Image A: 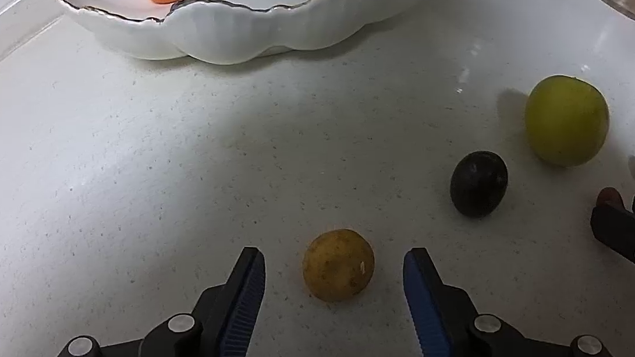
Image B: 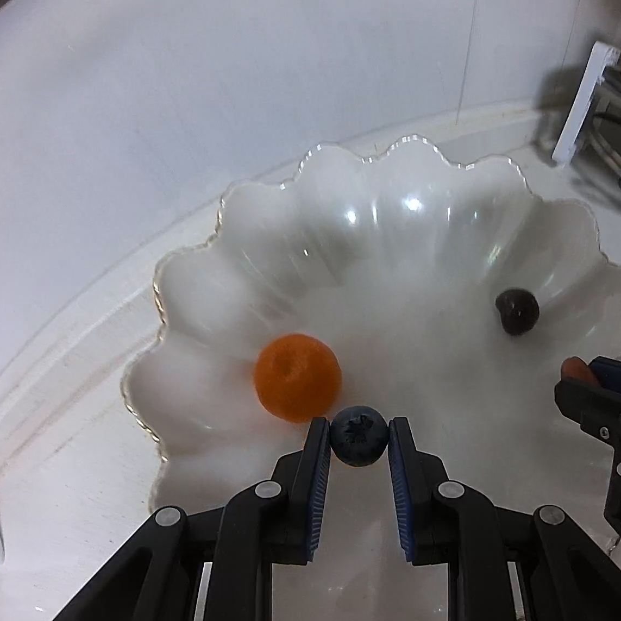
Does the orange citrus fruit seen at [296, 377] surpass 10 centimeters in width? no
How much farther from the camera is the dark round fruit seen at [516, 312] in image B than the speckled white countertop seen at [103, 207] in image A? 3.3 centimeters
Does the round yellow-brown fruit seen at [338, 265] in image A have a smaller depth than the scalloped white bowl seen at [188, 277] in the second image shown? yes
